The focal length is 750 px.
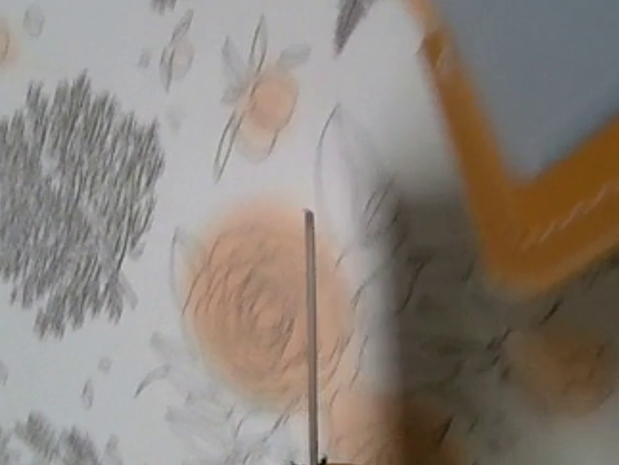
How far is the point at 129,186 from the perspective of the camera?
0.17m

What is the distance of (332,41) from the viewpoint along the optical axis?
141mm

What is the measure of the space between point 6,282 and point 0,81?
0.166 ft

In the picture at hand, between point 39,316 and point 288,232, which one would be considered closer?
point 288,232

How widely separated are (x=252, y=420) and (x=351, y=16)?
84 mm

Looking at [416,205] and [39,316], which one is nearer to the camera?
[416,205]

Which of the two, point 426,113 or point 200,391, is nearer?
point 426,113

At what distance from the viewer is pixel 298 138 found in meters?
0.15

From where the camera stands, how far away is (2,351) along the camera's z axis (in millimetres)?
192

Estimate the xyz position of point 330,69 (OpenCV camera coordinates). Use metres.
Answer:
(0.004, -0.031, 0.142)

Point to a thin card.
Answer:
(311, 337)

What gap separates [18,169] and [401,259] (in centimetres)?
10.2

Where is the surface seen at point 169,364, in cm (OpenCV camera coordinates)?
(-3.1, 2.9, 16.7)

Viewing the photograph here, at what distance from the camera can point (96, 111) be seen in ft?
0.56

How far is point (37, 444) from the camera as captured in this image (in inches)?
7.46

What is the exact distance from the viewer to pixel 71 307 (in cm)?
17.9

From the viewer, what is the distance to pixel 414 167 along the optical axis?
136mm
